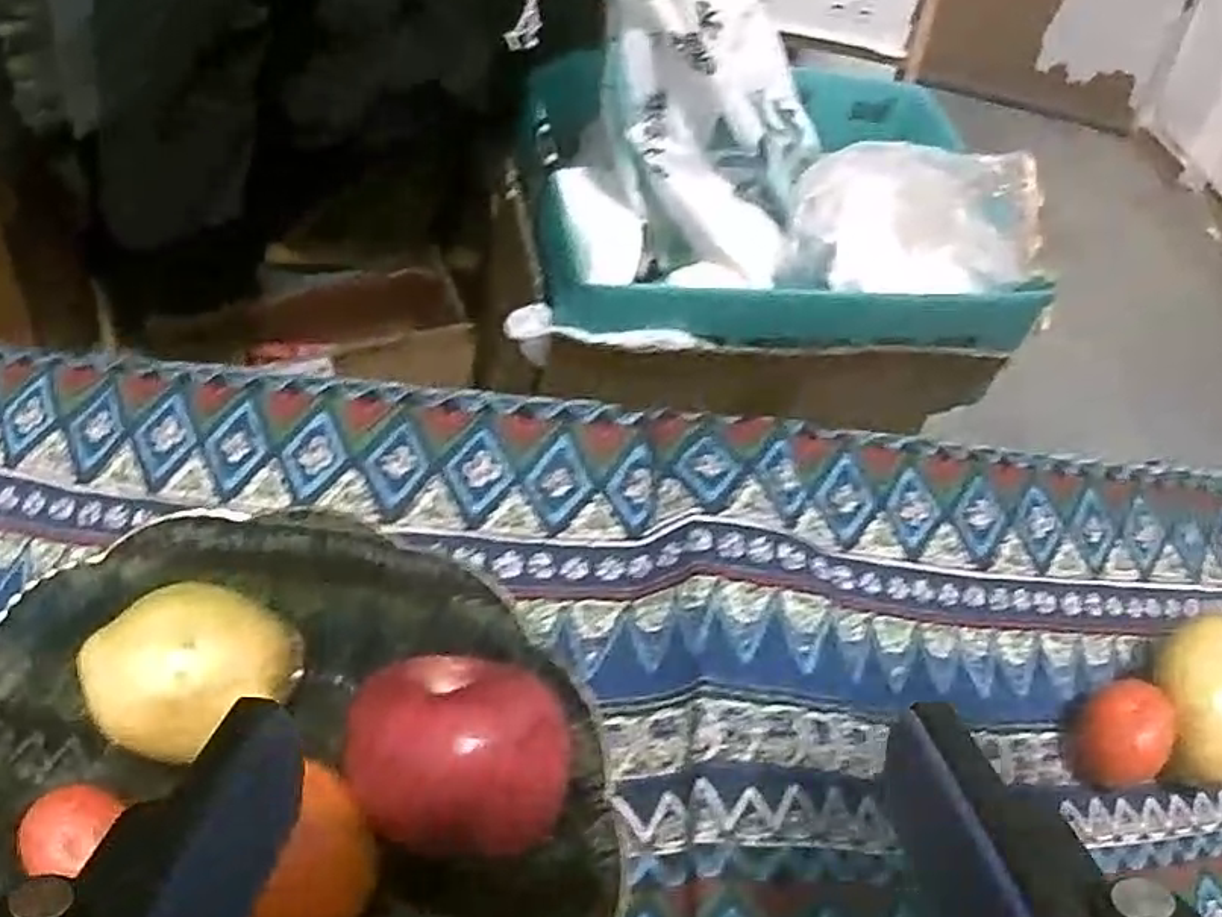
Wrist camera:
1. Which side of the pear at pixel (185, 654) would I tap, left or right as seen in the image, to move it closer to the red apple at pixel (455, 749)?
Left.
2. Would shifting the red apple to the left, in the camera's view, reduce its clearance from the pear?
Yes.
